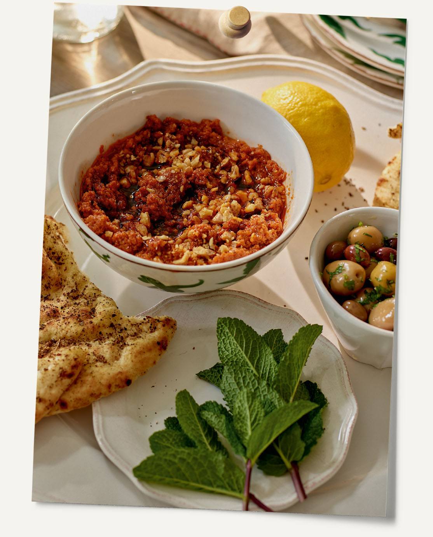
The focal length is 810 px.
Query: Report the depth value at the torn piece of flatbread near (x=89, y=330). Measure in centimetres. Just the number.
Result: 47.3
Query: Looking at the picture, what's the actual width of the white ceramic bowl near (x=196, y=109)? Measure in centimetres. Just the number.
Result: 15.5
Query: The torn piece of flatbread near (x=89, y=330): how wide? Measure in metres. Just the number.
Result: 0.106
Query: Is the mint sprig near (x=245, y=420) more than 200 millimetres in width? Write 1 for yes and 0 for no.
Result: 0
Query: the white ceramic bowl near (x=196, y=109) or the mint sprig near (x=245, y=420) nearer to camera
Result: mint sprig
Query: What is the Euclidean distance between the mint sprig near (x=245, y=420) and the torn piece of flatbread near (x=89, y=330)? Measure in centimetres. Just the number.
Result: 10.6
